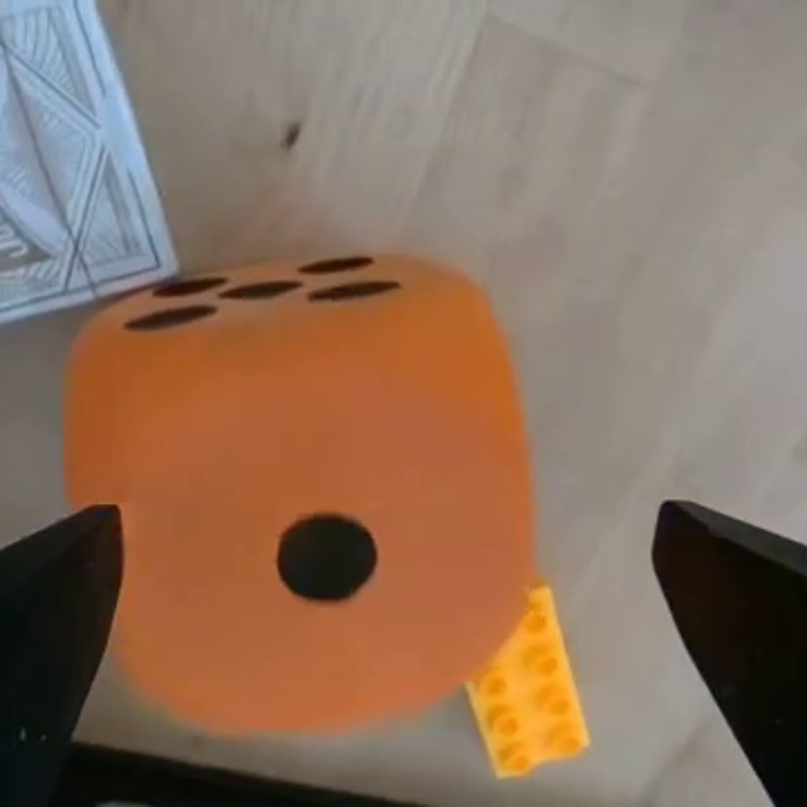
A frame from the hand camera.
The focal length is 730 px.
Horizontally, the orange dotted die at (297, 422) is offset from the gripper to the left.
To line up on the orange dotted die at (297, 422), the camera view shows the gripper should go up.
